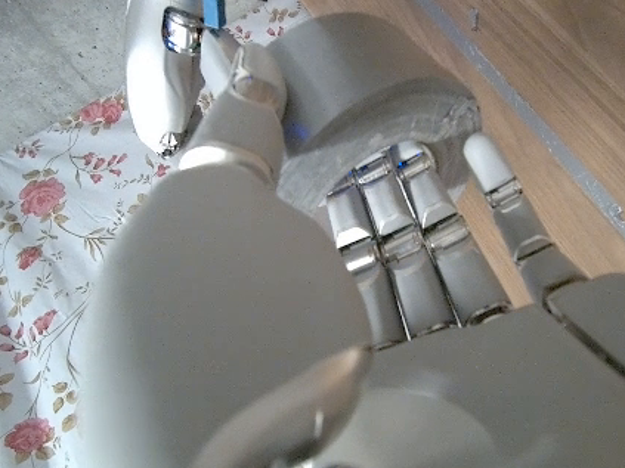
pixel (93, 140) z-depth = 76.6 cm
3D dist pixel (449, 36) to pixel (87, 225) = 64.8 cm
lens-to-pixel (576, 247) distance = 28.8 cm
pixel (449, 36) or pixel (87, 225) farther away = pixel (87, 225)
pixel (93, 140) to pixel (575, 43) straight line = 83.2 cm
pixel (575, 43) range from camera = 22.1 cm
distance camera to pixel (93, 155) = 74.5 cm
